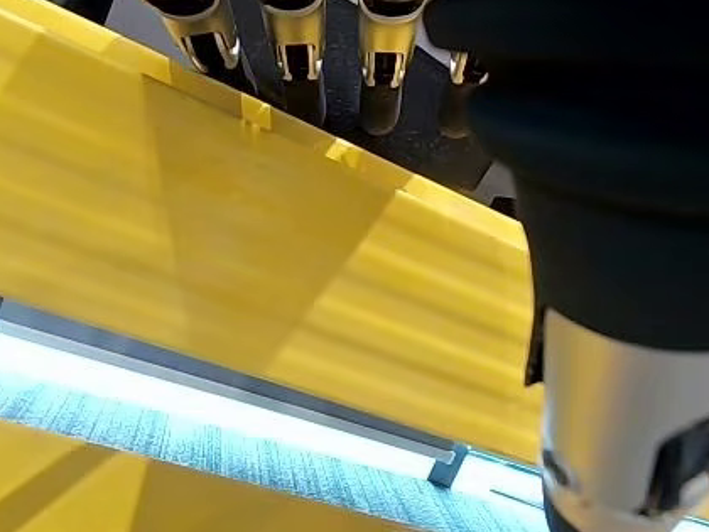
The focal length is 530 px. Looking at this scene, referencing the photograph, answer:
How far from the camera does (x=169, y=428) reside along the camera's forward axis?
0.812 m

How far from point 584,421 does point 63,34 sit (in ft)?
0.335

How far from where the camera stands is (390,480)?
3.075 ft

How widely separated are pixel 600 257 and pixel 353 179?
0.060m

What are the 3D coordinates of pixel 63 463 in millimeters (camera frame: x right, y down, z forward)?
(-257, 174, 455)

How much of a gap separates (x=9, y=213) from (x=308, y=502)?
1.743ft

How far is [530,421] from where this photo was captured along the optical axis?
0.445 feet

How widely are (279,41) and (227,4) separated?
0.026m

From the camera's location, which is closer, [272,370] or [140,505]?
[272,370]

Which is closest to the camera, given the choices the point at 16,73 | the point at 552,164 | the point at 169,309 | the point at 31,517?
the point at 552,164

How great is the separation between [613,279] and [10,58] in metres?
0.100

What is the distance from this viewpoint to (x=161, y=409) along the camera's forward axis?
838 mm

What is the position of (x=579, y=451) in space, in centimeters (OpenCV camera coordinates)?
(2.9, 2.4, 7.1)

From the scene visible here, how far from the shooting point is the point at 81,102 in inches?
3.67

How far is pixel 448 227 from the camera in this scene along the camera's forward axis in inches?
4.51

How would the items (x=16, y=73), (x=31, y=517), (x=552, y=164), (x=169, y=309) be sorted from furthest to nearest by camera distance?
(x=31, y=517) > (x=169, y=309) > (x=16, y=73) > (x=552, y=164)

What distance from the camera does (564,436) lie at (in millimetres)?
72

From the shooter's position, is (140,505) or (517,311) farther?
(140,505)

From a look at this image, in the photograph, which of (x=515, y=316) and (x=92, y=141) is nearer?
(x=92, y=141)

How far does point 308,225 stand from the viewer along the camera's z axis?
0.111 m

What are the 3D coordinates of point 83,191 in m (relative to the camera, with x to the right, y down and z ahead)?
(-0.052, -0.014, 0.098)

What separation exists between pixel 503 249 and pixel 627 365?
2.36 inches

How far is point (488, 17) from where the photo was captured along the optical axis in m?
0.056
